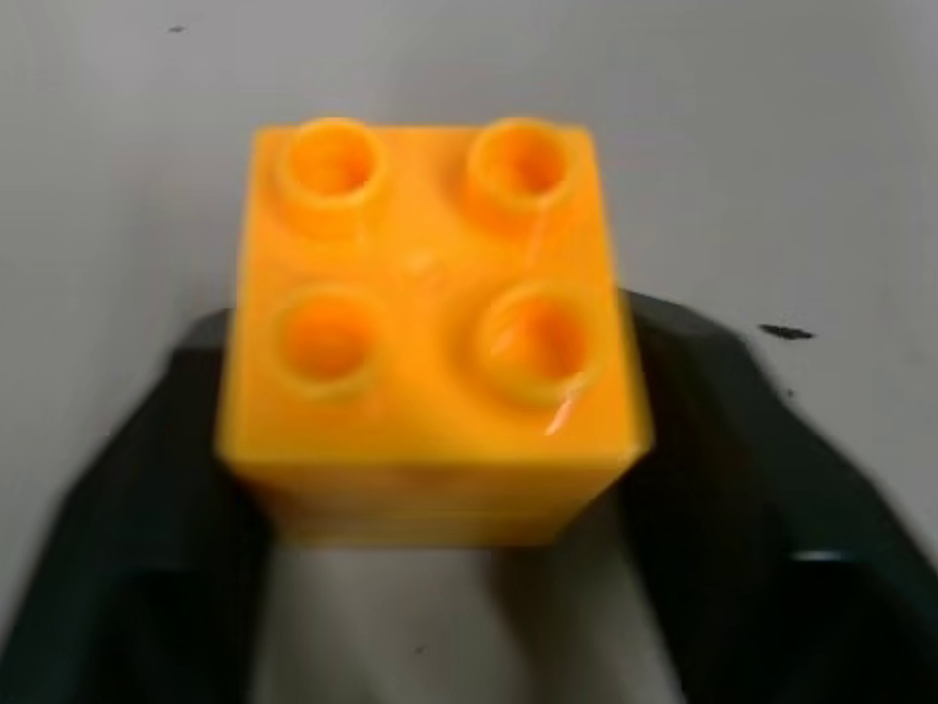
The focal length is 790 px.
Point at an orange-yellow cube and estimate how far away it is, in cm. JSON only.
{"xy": [432, 380], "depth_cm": 6.5}
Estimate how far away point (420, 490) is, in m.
0.071
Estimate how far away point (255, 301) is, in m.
0.069
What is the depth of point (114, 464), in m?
0.067
